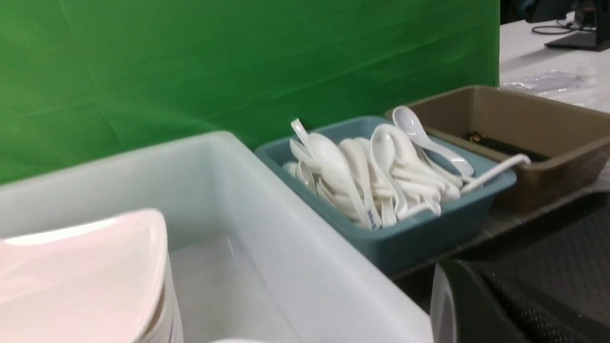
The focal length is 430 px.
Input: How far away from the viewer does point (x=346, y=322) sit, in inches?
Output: 12.2
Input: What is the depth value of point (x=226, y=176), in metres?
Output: 0.557
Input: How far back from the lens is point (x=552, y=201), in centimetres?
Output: 59.5
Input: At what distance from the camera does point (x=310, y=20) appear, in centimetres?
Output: 63.8
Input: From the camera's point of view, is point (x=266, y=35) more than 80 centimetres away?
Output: no
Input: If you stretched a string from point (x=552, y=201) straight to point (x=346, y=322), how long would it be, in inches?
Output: 16.8
